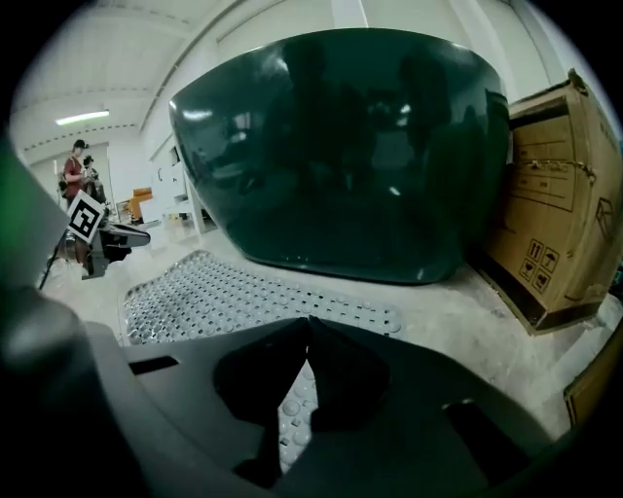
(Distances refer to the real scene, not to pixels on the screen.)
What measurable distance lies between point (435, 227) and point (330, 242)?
230 millimetres

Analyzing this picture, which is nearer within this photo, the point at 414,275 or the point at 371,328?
the point at 371,328

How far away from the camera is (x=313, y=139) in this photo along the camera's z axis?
22.6 centimetres

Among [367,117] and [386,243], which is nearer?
[367,117]

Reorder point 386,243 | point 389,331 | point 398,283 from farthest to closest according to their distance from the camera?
point 398,283, point 386,243, point 389,331

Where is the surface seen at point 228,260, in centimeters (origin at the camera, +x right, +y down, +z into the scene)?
(-30.1, 4.8, 49.1)

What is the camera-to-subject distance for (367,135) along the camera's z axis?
19.8cm

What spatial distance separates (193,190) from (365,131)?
102.9 cm

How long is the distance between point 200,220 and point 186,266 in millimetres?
573

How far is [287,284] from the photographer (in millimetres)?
350

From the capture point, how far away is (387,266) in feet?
1.065

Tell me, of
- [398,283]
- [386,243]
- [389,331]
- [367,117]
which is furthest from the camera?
[398,283]

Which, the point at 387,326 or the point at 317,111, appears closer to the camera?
the point at 317,111

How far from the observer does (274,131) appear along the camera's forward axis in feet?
0.766

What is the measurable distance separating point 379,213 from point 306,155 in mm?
177

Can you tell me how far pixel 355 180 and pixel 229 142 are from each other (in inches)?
11.64

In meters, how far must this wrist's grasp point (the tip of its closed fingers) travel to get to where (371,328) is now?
0.194

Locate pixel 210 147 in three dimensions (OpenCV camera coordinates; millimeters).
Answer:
(-257, -256, 290)

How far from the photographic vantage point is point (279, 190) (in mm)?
304

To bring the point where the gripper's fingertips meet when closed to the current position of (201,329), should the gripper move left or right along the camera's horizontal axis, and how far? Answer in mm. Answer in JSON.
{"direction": "left", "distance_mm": 208}

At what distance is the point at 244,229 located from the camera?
0.411m

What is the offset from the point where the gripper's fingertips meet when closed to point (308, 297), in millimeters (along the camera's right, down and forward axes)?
(0, 57, 205)

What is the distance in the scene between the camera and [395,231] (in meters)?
0.273

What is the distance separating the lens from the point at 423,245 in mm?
272

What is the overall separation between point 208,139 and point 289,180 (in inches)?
10.07

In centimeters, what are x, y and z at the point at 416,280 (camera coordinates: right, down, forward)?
(26.7, 8.6, 32.3)

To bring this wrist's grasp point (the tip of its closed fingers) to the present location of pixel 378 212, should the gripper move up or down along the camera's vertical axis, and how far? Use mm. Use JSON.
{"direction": "up", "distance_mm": 120}
